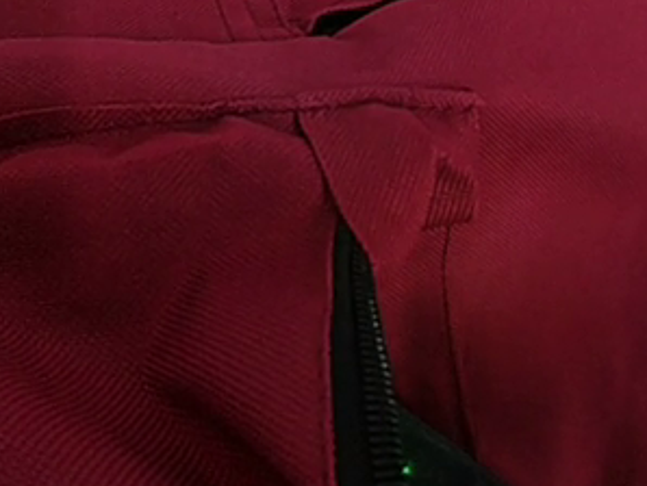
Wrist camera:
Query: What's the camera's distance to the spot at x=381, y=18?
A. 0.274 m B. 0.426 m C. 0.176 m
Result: C. 0.176 m
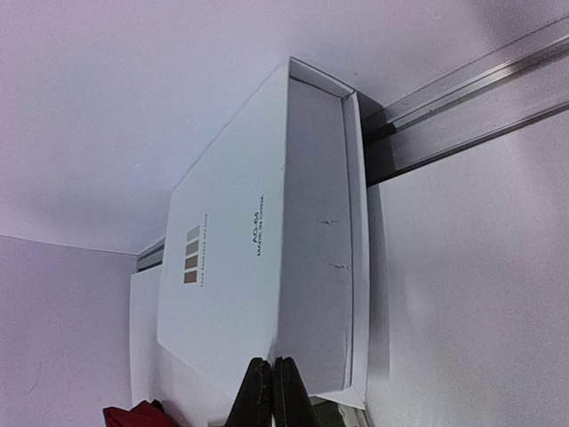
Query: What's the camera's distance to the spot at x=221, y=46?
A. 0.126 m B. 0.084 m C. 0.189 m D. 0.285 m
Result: A. 0.126 m
